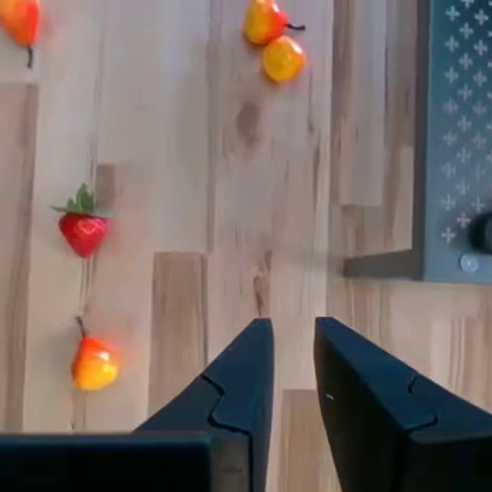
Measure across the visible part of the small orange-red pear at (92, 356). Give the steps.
Actual size ≈ 2.7 cm
Endpoints: (77, 354), (118, 360)
Size in the image = sqrt((118 - 77)^2 + (360 - 354)^2) = 41 px
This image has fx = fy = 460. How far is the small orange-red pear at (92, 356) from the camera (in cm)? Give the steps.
Depth = focal length * actual size / size in the image = 460 * 2.7 / 41 = 30.3 cm
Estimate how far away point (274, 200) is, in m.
0.35
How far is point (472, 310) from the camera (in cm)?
36.9
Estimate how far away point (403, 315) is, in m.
0.36
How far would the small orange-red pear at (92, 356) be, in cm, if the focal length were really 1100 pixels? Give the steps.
Depth = focal length * actual size / size in the image = 1100 * 2.7 / 41 = 72.4 cm
